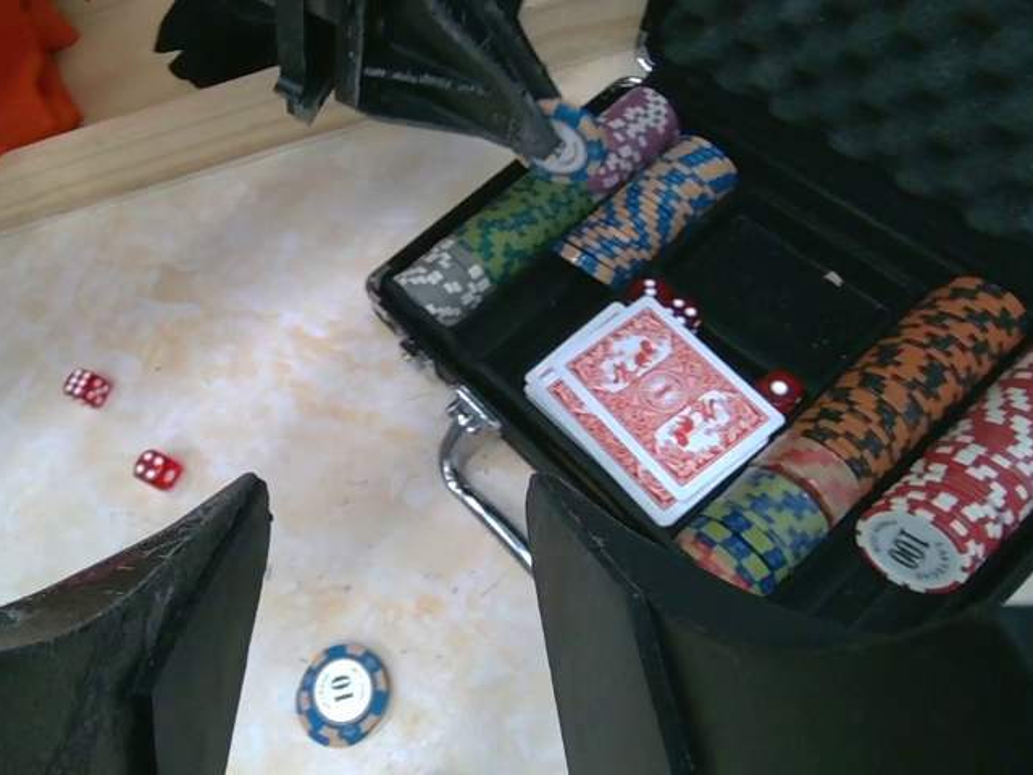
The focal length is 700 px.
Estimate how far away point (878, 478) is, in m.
0.284
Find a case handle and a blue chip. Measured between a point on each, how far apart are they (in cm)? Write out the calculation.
Case handle: at (489, 517), depth ≈ 33.2 cm
Blue chip: at (342, 695), depth ≈ 31.3 cm
Difference across the image ≈ 10.2 cm
Depth difference = 33.2 − 31.3 = 1.9 cm
Total distance = √(difference across the image² + depth difference²) = √(10.2² + 1.9²) = 10.4 cm
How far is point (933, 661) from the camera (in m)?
0.039
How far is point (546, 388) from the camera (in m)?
0.334
